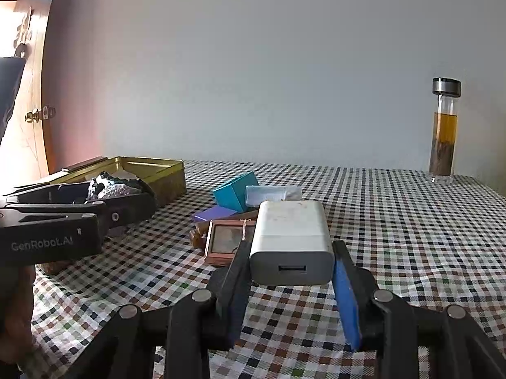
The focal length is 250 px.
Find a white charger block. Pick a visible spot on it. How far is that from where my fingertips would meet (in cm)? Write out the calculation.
Where the fingertips would meet: at (291, 251), depth ~ 12.9 cm
White charger block: at (292, 247), depth ~ 10.4 cm
Ahead = object depth - fingertip depth = 10.4 - 12.9 = -2.5 cm
Right of the fingertips ~ 0.0 cm
Down from the fingertips ~ -0.9 cm
Total distance = sqrt(ahead**2 + right**2 + down**2) = sqrt((-2.5)**2 + 0.0**2 + (-0.9)**2) = 2.7 cm
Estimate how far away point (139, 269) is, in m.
0.195
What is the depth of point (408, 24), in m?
0.436
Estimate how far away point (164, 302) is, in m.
0.161
